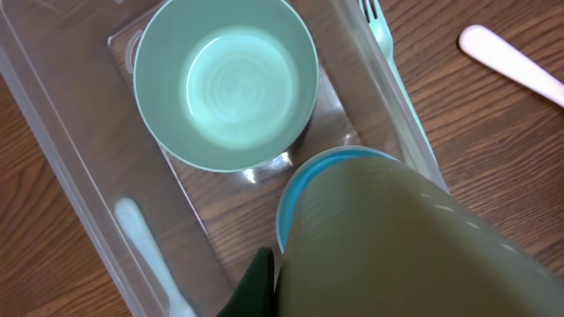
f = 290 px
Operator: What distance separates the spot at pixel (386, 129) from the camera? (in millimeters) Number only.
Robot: 235
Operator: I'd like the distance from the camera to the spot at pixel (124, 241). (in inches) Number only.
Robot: 6.7
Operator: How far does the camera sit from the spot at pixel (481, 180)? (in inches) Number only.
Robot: 9.1
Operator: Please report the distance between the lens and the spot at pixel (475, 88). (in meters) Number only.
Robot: 0.226
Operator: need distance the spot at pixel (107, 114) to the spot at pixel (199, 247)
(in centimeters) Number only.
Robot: 13.6
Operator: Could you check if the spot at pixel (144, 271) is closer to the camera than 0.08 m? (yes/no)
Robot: No
